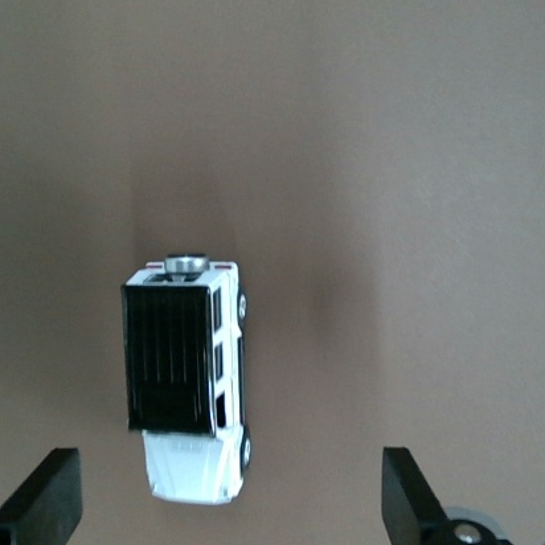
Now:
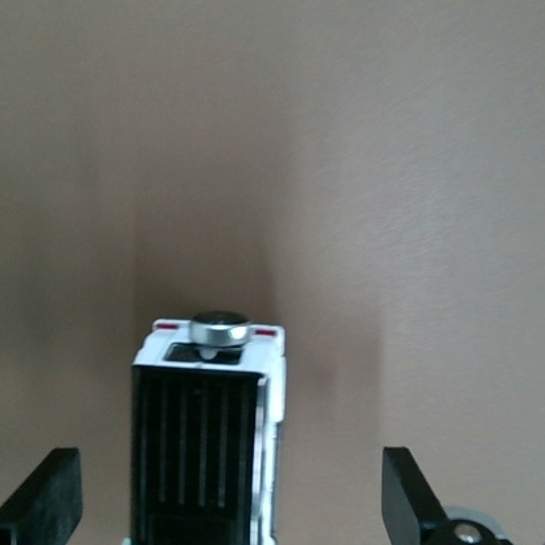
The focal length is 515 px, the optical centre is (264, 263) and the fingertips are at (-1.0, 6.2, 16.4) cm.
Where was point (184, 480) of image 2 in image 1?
[159, 364]
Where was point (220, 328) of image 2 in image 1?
[186, 260]
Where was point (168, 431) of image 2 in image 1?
[147, 329]
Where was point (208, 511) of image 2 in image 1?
[176, 386]
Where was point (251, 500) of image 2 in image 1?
[208, 380]
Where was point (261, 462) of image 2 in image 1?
[217, 354]
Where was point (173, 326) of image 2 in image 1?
[160, 266]
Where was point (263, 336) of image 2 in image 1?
[221, 268]
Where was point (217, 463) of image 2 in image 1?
[181, 351]
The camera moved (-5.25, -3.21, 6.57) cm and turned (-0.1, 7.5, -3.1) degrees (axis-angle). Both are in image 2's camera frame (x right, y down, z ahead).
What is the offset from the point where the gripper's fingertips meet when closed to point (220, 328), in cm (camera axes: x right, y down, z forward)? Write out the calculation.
Match in image 1: (186, 260)
Lens distortion: small
Without the rotation = (186, 260) rotated by (0.1, -7.5, 3.1) degrees = (116, 253)
Parallax in x = 116 − 220 = -104 px
Pixels from centre = 116 − 264 = -148 px
Depth = (focal length × move right − pixels from centre × move ahead) ÷ parallax = (515 × (-5.25) − (-148) × 6.57) ÷ (-104) = (-2703.75 − (-972.36)) ÷ (-104) = -1731.39 ÷ (-104) = 16.6 cm
Right of the camera = (x − centre x) × depth ÷ focal length = (220 − 264) × 16.6 ÷ 515 = -1.4 cm
Down from the camera = (y − centre y) × depth ÷ focal length = (328 − 263) × 16.6 ÷ 515 = 2.1 cm
Offset = (right, down, depth) − fingertips = (-1.4, 2.1, 16.6) − (-1.0, 6.2, 16.4) = (-0.4, -4.1, 0.2) cm
Would the fingertips close on that exact spot? no
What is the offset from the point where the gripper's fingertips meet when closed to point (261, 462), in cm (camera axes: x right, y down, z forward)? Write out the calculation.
Match in image 1: (217, 354)
Lens distortion: small
Without the rotation = (217, 354) rotated by (0.1, -7.5, 3.1) degrees = (143, 350)
Parallax in x = 143 − 261 = -118 px
Pixels from centre = 143 − 264 = -121 px
Depth = (focal length × move right − pixels from centre × move ahead) ÷ parallax = (515 × (-5.25) − (-121) × 6.57) ÷ (-118) = (-2703.75 − (-794.97)) ÷ (-118) = -1908.78 ÷ (-118) = 16.2 cm
Right of the camera = (x − centre x) × depth ÷ focal length = (261 − 264) × 16.2 ÷ 515 = -0.1 cm
Down from the camera = (y − centre y) × depth ÷ focal length = (462 − 263) × 16.2 ÷ 515 = 6.3 cm
Offset = (right, down, depth) − fingertips = (-0.1, 6.3, 16.2) − (-1.0, 6.2, 16.4) = (0.9, 0.1, -0.2) cm
Would the fingertips close on that exact spot? yes
